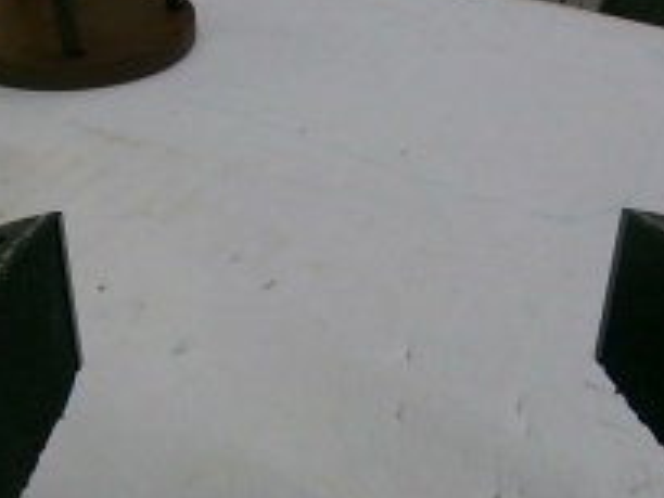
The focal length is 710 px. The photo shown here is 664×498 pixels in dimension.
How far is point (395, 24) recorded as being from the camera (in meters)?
0.352

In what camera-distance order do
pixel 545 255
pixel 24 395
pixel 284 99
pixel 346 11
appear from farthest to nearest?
1. pixel 346 11
2. pixel 284 99
3. pixel 545 255
4. pixel 24 395

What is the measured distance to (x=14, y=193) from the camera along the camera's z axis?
0.214 meters

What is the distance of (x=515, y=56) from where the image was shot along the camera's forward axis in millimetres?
331

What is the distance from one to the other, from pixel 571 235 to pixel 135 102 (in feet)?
0.535

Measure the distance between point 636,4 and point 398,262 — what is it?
1043mm

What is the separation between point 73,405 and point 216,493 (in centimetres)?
4.0

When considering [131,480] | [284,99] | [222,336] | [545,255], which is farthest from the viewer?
[284,99]

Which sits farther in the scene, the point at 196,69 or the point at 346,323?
the point at 196,69

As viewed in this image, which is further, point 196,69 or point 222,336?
point 196,69

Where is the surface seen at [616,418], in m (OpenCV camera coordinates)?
(0.065, 0.039, 0.165)

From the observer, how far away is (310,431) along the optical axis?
0.503 ft

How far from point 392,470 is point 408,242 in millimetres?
81

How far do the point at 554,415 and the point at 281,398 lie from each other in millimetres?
63

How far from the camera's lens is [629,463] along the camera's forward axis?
0.155 m

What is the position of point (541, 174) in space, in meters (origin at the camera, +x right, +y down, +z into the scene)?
(0.071, -0.025, 0.250)

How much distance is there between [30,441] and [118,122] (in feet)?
0.618

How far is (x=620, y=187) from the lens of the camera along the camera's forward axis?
24.7 centimetres

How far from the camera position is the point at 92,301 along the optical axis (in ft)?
0.590

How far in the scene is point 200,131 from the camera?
0.254 meters

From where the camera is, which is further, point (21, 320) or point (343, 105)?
point (343, 105)

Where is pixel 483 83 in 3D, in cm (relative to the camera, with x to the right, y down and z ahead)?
(6.3, -6.9, 30.5)

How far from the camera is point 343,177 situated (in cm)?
23.8
